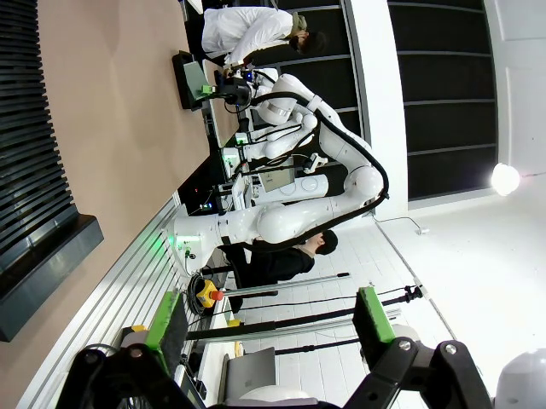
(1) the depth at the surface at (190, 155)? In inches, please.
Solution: 34.1 in
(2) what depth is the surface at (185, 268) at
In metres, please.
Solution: 0.979 m
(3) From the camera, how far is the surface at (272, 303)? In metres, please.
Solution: 3.807 m
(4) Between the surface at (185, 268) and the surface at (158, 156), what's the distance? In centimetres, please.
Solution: 47.0 cm
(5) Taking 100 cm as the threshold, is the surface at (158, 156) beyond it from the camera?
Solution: no
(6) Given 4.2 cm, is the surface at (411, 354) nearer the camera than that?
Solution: no
